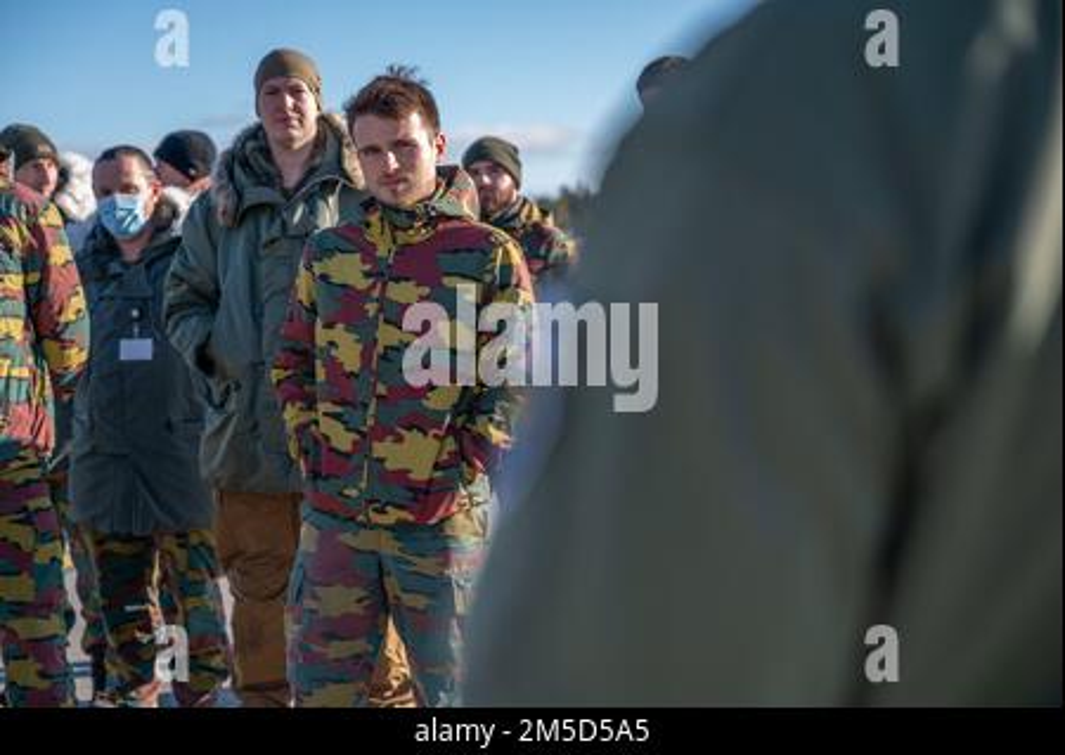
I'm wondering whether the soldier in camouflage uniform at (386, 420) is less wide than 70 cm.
Yep

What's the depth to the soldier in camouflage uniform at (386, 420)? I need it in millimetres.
4389 mm

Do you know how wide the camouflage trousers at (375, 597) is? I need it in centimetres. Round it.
46 cm

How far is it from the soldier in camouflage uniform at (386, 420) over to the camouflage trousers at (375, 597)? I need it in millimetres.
349 mm

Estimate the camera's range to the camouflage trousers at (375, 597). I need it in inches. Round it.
174 in

